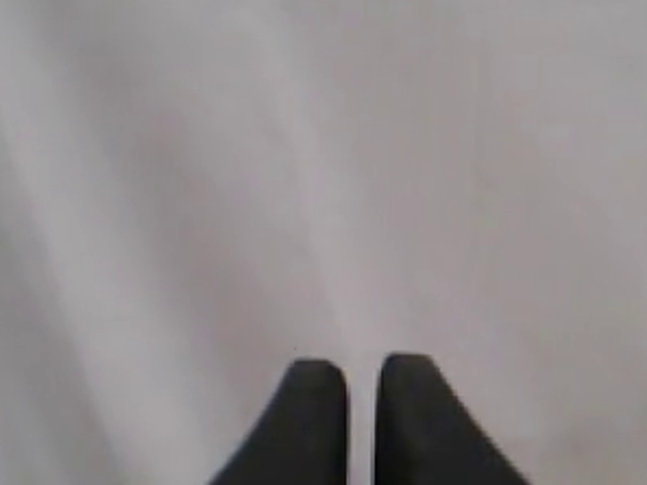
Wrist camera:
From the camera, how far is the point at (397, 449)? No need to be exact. Roughly 96 millimetres.
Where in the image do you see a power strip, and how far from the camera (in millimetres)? Not found.
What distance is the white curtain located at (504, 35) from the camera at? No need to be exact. Roughly 659 millimetres.
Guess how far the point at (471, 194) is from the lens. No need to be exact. Roughly 691 millimetres.
